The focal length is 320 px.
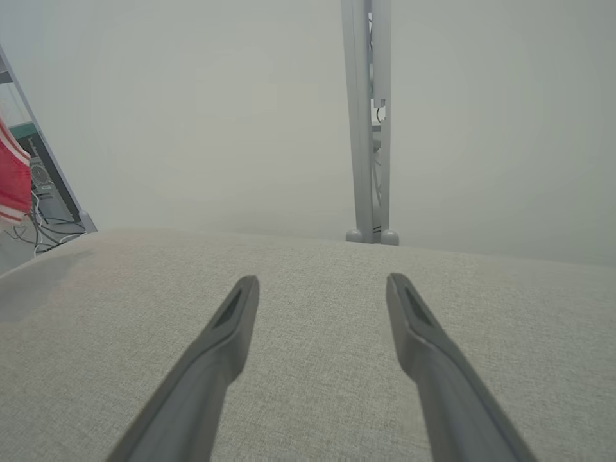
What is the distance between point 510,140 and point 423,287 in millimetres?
366

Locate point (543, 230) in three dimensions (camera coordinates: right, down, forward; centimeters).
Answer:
(43.0, -0.1, 55.9)

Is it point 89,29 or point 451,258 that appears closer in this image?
point 451,258

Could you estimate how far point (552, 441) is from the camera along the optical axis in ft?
0.56

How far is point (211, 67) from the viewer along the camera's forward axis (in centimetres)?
66.6

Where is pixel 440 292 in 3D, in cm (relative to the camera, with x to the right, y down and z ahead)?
(12.8, 6.0, 30.2)

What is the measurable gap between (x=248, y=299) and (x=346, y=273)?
0.26 m

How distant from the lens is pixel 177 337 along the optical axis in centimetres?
28.6

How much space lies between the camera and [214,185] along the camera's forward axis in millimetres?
823

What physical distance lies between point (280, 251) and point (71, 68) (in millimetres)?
835

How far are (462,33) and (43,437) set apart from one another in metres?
0.67

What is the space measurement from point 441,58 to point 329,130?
0.23 meters

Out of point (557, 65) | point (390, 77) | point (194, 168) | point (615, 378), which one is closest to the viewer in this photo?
point (615, 378)

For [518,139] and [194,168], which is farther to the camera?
[194,168]

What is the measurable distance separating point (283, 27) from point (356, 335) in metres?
0.56

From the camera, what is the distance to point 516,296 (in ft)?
0.94

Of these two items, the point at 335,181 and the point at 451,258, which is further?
the point at 335,181

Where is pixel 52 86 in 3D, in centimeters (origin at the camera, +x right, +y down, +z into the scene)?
(-71.3, -40.3, 87.9)

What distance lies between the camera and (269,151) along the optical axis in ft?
2.33

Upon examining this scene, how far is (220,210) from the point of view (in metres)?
0.86

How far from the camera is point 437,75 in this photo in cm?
51.5

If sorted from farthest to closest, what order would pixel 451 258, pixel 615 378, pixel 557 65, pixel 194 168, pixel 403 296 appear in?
pixel 194 168 > pixel 557 65 > pixel 451 258 > pixel 615 378 > pixel 403 296

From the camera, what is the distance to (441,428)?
2.51 inches
